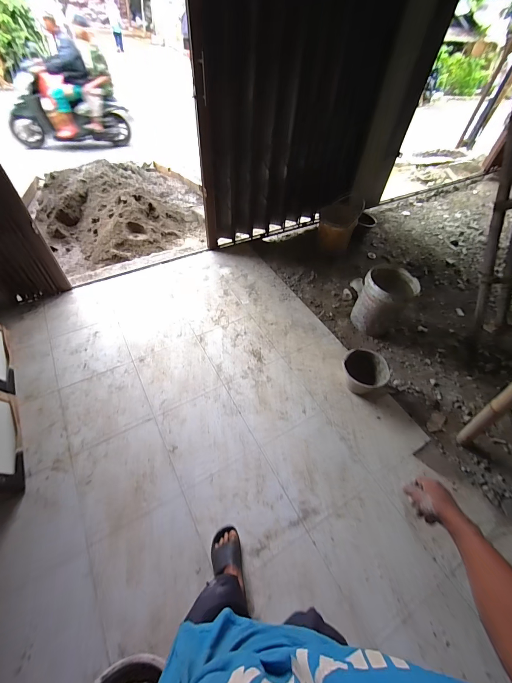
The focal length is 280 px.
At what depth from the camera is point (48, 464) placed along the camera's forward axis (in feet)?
4.104

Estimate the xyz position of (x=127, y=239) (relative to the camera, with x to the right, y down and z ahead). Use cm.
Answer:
(-109.2, -86.4, 239.7)

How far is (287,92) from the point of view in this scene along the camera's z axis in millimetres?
1736

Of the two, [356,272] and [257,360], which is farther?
[356,272]

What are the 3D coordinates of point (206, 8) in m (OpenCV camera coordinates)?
(-0.218, -1.470, 1.250)

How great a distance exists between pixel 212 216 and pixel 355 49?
127.2cm

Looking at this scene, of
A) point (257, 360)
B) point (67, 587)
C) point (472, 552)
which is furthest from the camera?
point (257, 360)

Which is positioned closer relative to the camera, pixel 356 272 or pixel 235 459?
pixel 235 459

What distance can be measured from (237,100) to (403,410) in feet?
6.513

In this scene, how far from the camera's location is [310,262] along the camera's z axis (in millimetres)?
2233

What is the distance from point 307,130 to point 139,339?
1784mm

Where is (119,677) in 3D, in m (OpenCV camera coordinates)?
(-0.292, 0.720, 0.606)

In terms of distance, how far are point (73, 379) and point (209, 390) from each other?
0.742 meters

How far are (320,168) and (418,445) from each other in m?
1.988

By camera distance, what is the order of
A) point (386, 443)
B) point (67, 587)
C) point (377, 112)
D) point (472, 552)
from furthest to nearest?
1. point (377, 112)
2. point (386, 443)
3. point (67, 587)
4. point (472, 552)

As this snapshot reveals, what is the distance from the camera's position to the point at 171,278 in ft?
6.646

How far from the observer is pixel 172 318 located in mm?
1832

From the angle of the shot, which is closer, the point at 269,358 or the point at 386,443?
the point at 386,443

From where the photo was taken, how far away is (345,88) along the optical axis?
1789 millimetres

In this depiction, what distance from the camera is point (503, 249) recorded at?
201.1 cm

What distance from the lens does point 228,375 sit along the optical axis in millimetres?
1612

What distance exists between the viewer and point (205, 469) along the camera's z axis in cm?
128.9

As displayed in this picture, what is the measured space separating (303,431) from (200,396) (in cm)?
57.2
